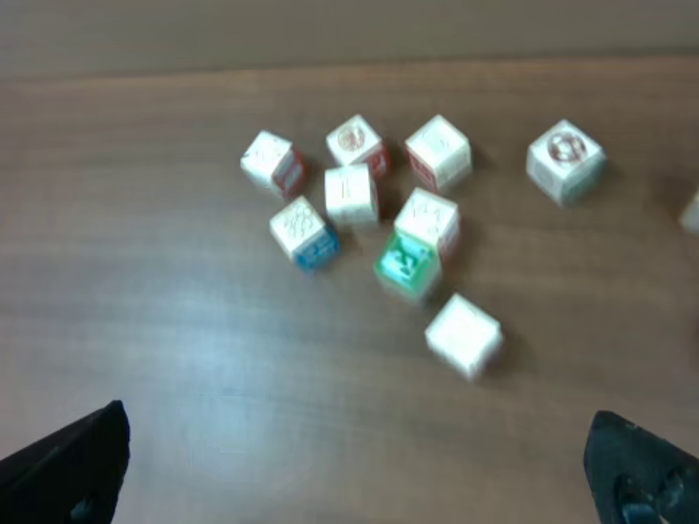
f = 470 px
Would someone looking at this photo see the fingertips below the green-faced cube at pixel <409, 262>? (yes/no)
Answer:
yes
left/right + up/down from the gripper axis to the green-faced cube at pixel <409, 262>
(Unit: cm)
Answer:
right by 3.0 centimetres / down by 4.8 centimetres
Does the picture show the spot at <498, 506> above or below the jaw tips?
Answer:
below
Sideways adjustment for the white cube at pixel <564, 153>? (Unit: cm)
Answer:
right by 12.3 centimetres
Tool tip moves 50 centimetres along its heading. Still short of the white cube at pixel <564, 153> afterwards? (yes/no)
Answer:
no
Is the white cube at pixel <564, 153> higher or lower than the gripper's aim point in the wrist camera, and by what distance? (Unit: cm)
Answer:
up by 1.2 centimetres
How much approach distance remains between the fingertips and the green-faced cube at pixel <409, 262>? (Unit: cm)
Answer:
approx. 18.5 centimetres
